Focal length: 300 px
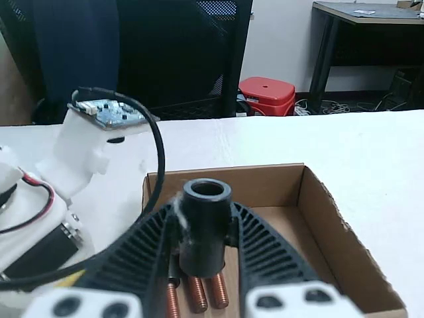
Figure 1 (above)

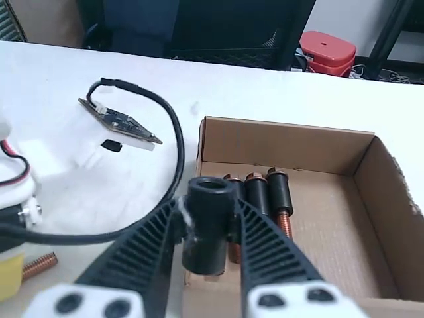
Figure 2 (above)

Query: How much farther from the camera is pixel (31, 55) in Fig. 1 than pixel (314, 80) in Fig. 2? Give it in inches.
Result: 3.1
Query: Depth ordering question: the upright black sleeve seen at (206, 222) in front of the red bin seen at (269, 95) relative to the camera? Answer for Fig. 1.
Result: Yes
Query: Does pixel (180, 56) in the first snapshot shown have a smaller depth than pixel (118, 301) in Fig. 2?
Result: No
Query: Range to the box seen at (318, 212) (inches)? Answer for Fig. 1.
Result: 10.1
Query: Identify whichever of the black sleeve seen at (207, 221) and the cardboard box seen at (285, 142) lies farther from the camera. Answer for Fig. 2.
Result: cardboard box
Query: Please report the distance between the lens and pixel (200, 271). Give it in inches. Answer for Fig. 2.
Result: 5.1
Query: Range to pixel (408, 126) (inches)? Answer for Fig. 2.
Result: 13.8
